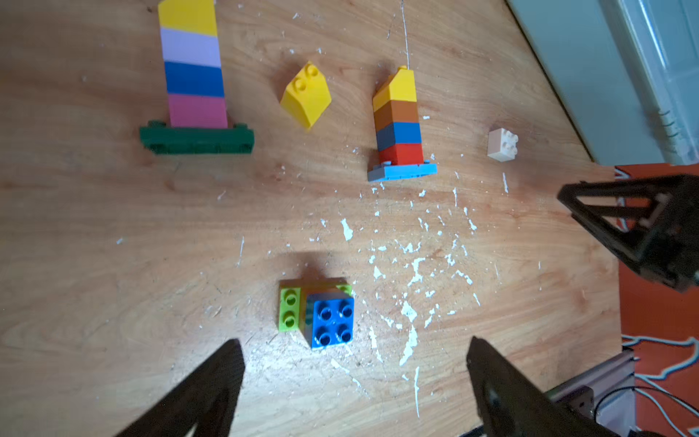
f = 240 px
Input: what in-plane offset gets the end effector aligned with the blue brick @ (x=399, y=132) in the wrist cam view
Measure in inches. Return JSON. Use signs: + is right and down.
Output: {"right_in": 1.7, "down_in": -1.8}
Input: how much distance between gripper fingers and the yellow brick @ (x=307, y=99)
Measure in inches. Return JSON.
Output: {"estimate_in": 6.7}
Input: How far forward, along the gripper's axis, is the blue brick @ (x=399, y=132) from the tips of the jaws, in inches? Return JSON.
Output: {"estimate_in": 6.8}
